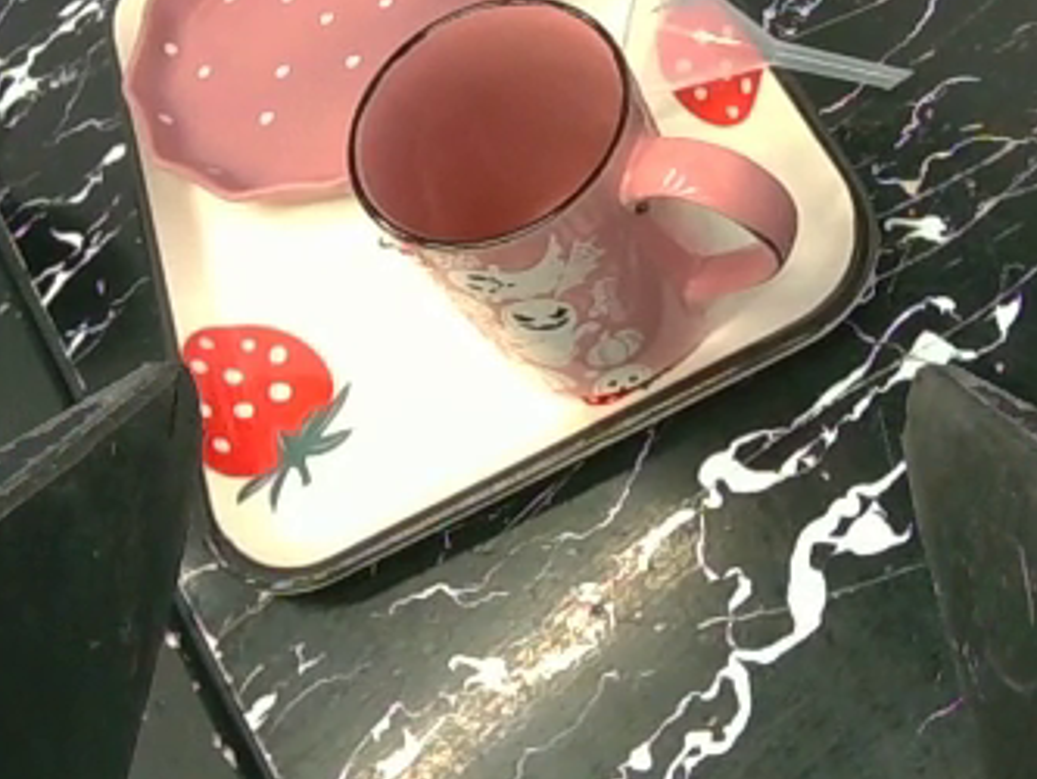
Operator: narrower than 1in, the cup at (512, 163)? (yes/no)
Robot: no
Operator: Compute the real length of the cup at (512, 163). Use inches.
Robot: ~5.3in
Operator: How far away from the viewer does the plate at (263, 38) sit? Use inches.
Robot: ~22.1in
